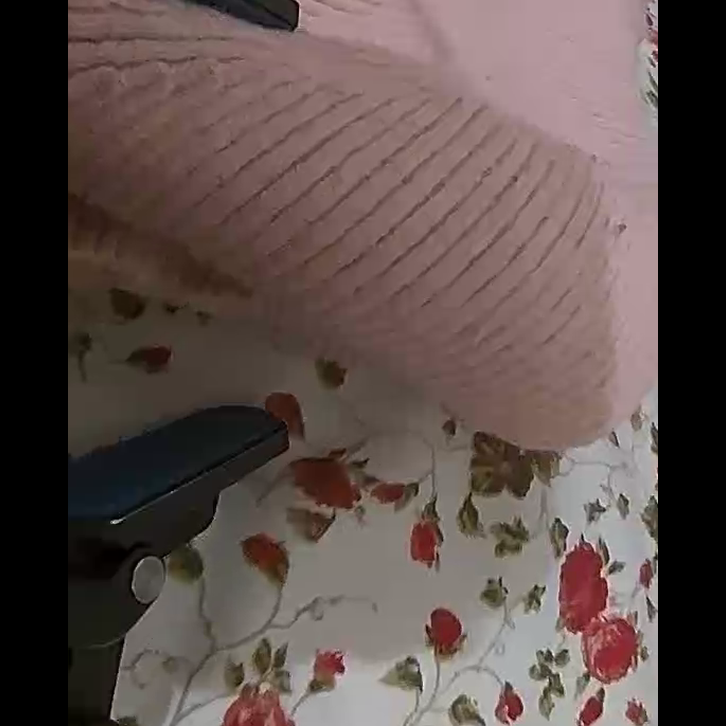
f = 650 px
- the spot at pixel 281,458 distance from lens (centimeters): 12.2
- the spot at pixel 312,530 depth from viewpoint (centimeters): 12.0
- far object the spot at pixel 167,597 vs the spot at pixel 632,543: spot at pixel 632,543
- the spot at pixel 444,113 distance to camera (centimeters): 8.9
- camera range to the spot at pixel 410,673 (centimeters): 12.2
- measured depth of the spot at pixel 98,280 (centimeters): 10.6
